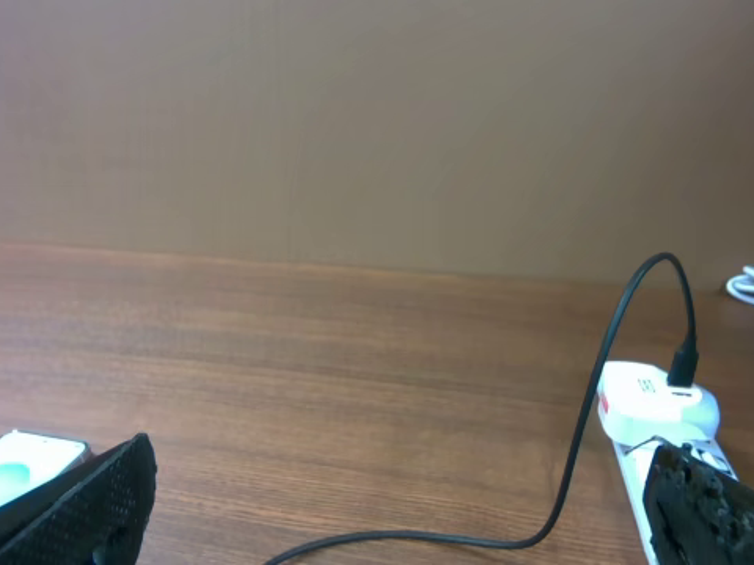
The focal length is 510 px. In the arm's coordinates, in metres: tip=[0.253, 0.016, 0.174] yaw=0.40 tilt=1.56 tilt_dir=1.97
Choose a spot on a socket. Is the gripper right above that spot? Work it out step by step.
Socket: at (658, 404)
Where the gripper would land: below the picture
Gap right in the picture ≈ 0.168 m
Gap up in the picture ≈ 0.195 m
Picture right, in the arm's axes = (cos(yaw), sin(yaw)) = (cos(0.40), sin(0.40)) = (0.921, 0.389)
Picture up, in the arm's axes = (-sin(yaw), cos(yaw)) = (-0.389, 0.921)
Move = gap right * picture right + gap up * picture up = 0.168 * (0.921, 0.389) + 0.195 * (-0.389, 0.921) = (0.079, 0.245) m
New position = tip + move = (0.253, 0.016) + (0.079, 0.245) = (0.332, 0.261) m
Distance to move = sqrt(0.079^2 + 0.245^2) = 0.257 m
Lined up (within 0.02 m)? 0.257 >= 0.02, so no
